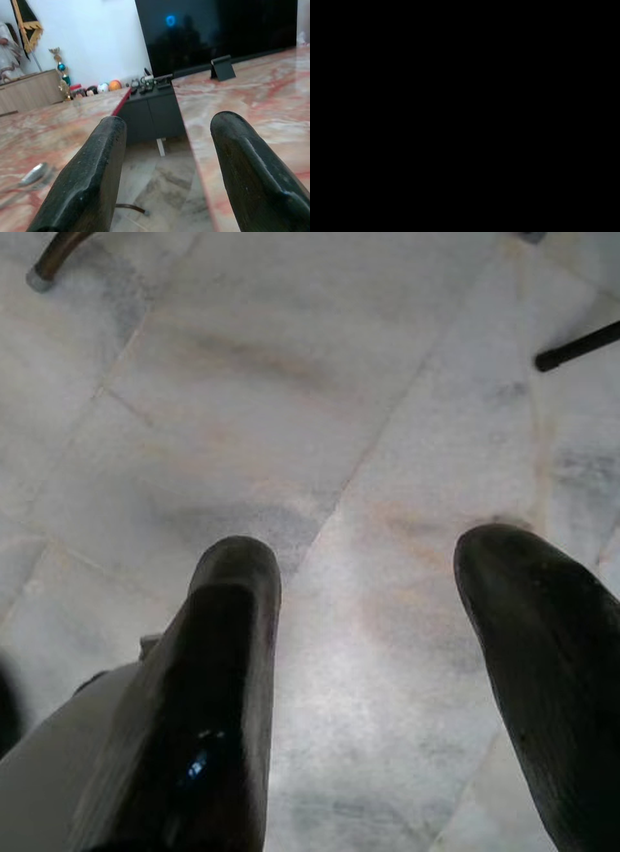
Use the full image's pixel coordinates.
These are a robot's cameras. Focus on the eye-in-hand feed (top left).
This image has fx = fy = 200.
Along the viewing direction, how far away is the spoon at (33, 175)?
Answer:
39.5 centimeters
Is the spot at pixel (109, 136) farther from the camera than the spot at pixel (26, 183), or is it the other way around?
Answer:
the spot at pixel (26, 183)
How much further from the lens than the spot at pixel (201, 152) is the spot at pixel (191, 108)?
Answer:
20.4 centimeters
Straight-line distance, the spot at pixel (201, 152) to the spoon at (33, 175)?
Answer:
33.6 centimeters
